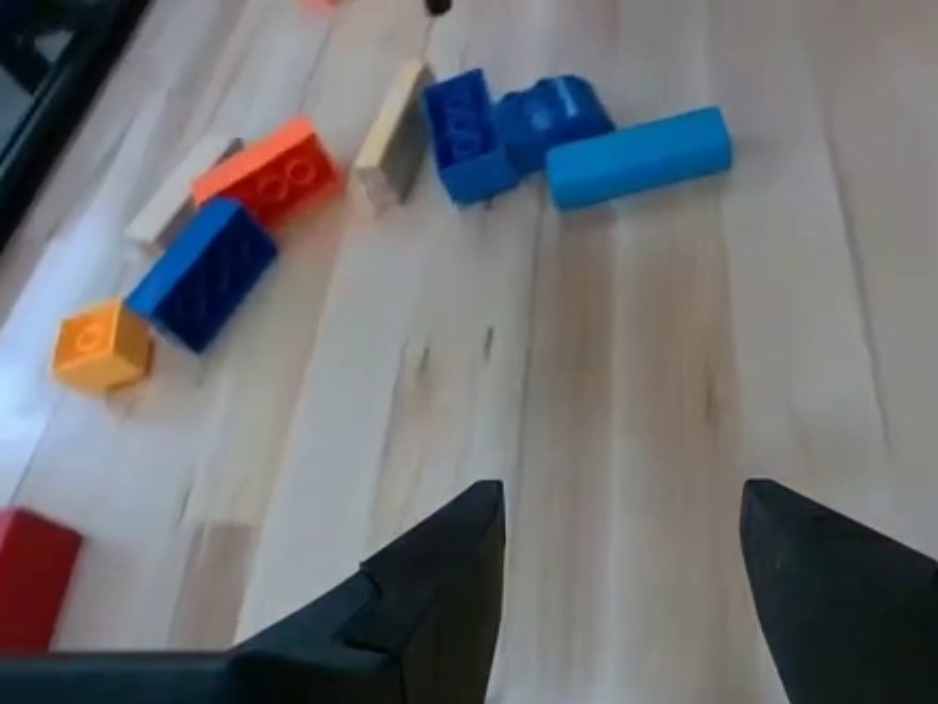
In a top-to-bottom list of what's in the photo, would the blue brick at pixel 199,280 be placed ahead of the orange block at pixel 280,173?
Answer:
no
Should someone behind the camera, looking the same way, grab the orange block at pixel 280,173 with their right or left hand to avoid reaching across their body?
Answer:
left
